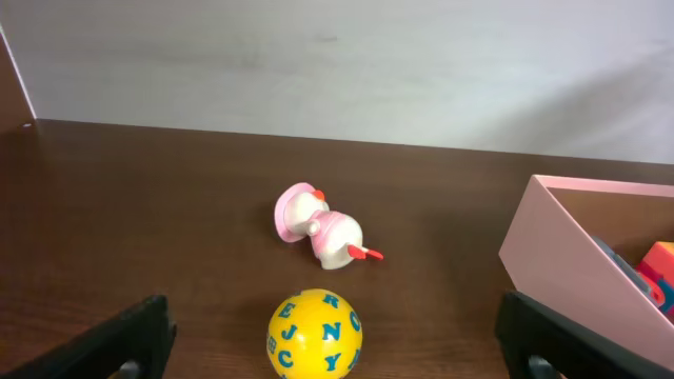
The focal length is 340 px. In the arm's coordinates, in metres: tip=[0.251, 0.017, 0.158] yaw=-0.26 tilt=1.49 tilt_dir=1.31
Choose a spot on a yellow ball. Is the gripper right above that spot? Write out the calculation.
Yellow ball: pixel (314, 335)
Spot straight below the gripper: below the image
Gap right in the image ≈ -0.006 m
Gap up in the image ≈ 0.075 m
Image right, in the arm's axes = (cos(yaw), sin(yaw)) = (cos(-0.26), sin(-0.26)) = (0.966, -0.257)
Image up, in the arm's axes = (-sin(yaw), cos(yaw)) = (0.257, 0.966)
Move = gap right × image right + gap up × image up = -0.006 × (0.966, -0.257) + 0.075 × (0.257, 0.966) = (0.013, 0.074) m
Goal = tip + move = (0.251, 0.017) + (0.013, 0.074) = (0.264, 0.091) m
Length of the move = √(0.013² + 0.074²) = 0.075 m
Lined up (within 0.02 m)? 0.075 ≥ 0.02, so no
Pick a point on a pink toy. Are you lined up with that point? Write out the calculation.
Pink toy: pixel (305, 217)
Spot straight below the gripper: below the image
Gap right in the image ≈ -0.024 m
Gap up in the image ≈ 0.221 m
Image right, in the arm's axes = (cos(yaw), sin(yaw)) = (cos(-0.26), sin(-0.26)) = (0.966, -0.257)
Image up, in the arm's axes = (-sin(yaw), cos(yaw)) = (0.257, 0.966)
Move = gap right × image right + gap up × image up = -0.024 × (0.966, -0.257) + 0.221 × (0.257, 0.966) = (0.034, 0.220) m
Goal = tip + move = (0.251, 0.017) + (0.034, 0.220) = (0.285, 0.237) m
Length of the move = √(0.034² + 0.220²) = 0.223 m
Lined up (within 0.02 m)? 0.223 ≥ 0.02, so no
